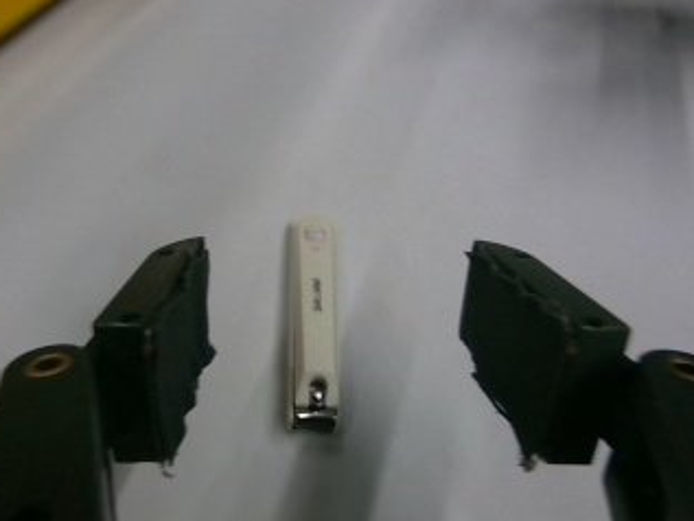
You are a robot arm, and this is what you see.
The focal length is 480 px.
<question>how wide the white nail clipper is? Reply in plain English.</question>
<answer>0.5 inches or so.</answer>
